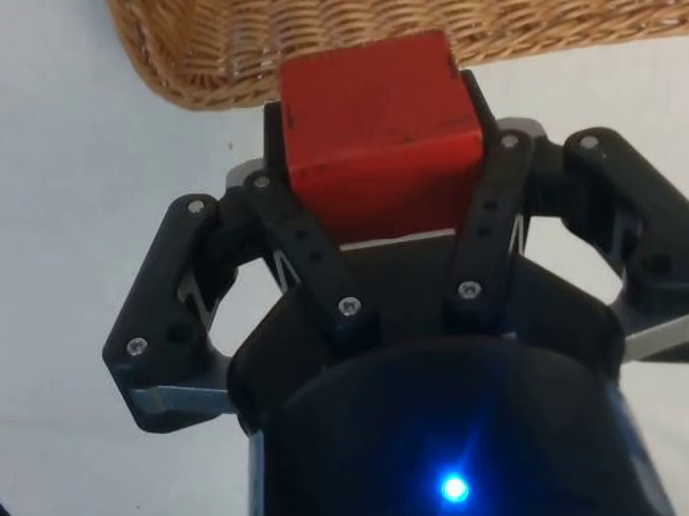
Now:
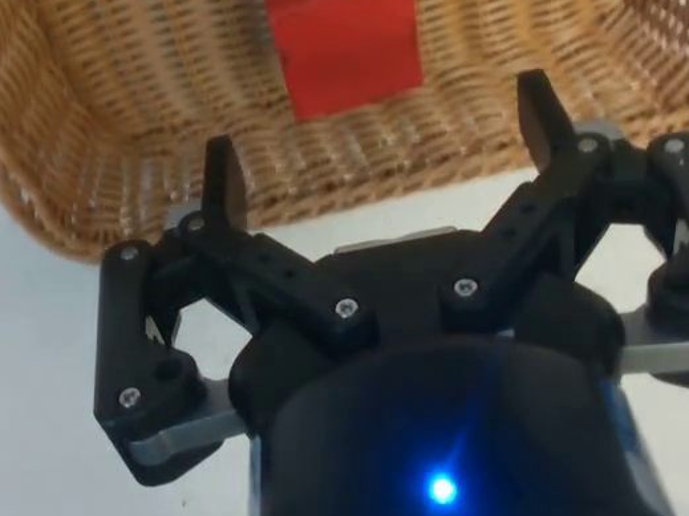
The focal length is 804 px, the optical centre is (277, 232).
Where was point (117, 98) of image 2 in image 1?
out of view
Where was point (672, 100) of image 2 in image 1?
out of view
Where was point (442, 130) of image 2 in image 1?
[524, 2]
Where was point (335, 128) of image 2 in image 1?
out of view
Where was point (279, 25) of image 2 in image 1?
out of view
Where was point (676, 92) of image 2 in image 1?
out of view
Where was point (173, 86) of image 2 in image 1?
out of view
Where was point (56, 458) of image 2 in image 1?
[99, 323]
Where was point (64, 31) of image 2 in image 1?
out of view
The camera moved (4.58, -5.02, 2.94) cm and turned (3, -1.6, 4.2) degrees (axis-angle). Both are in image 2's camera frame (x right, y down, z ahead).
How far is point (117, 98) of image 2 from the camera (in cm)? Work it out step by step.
Same point in image 1: out of view, so can't triangulate
Depth by eye ≈ 35.4 cm
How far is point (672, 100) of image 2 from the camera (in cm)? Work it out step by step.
Same point in image 1: out of view, so can't triangulate
Depth by eye ≈ 32.6 cm
